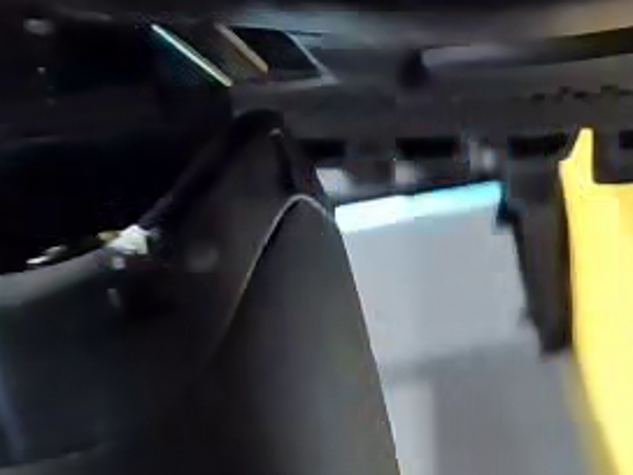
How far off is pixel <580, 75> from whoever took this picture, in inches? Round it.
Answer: The depth is 3 in.
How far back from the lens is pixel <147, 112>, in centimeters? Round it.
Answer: 7 cm from the camera.
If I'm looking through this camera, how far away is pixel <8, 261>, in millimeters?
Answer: About 74 mm.
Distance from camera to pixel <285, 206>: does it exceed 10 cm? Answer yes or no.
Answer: No.
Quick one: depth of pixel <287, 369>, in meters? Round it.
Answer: I'd estimate 0.07 m.
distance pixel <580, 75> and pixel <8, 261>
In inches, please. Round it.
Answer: Straight line: 2 in.
